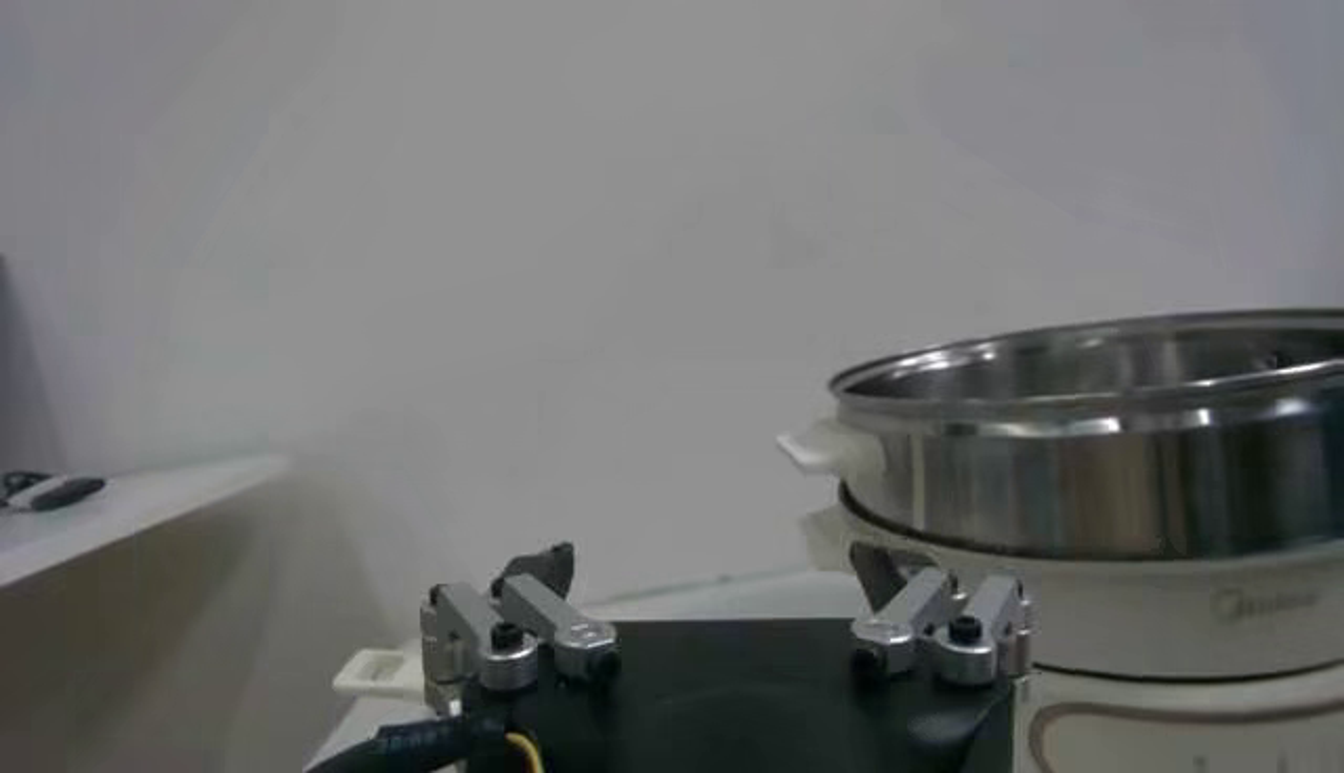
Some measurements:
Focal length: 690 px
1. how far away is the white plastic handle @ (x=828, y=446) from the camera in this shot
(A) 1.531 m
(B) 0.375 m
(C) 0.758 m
B
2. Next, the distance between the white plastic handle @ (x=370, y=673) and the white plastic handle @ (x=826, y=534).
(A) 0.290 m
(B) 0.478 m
A
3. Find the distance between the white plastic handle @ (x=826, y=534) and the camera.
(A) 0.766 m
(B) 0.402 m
B
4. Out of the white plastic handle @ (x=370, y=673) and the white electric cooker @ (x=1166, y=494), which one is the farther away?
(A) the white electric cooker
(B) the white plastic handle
B
